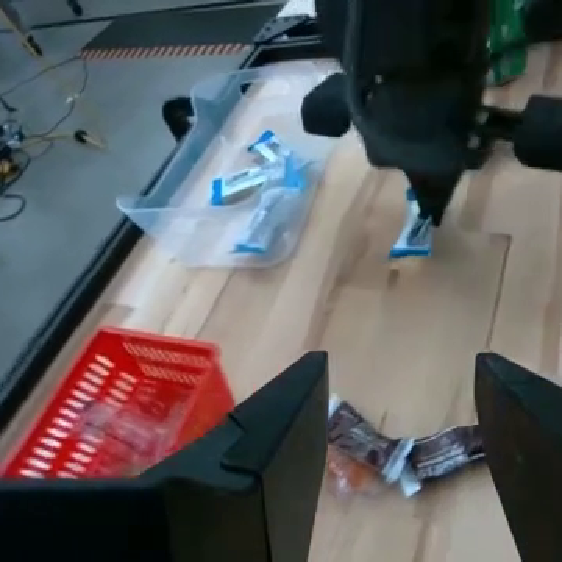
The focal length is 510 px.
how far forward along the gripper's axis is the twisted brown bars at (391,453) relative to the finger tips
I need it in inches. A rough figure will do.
6
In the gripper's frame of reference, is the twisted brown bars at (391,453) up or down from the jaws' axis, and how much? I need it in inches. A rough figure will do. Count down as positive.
5
